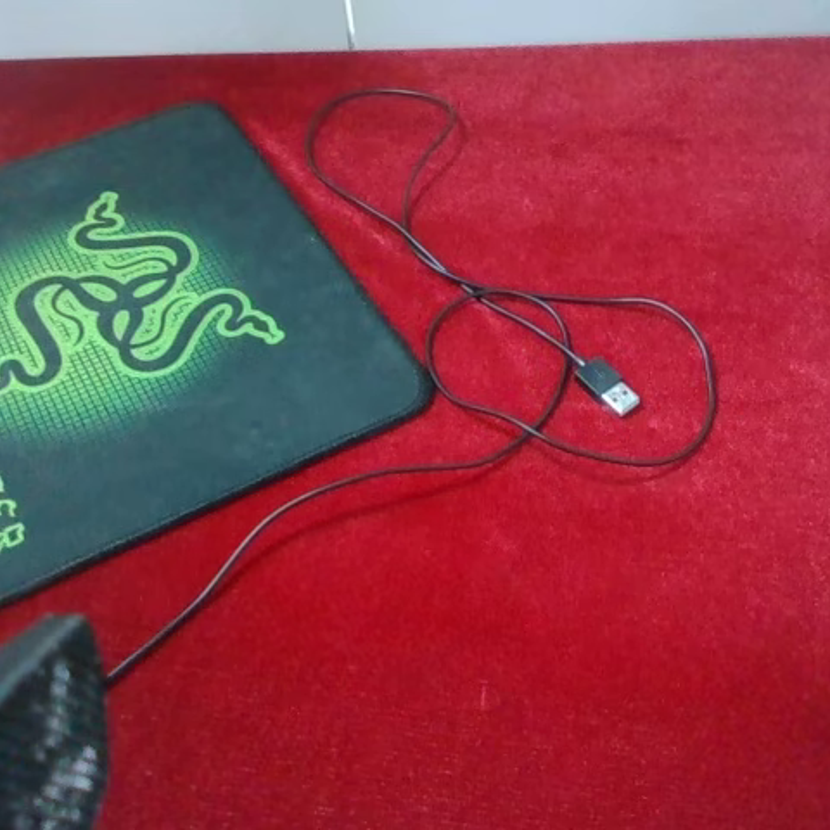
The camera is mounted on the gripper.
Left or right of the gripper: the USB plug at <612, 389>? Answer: right
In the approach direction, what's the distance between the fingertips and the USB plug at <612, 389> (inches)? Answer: 13
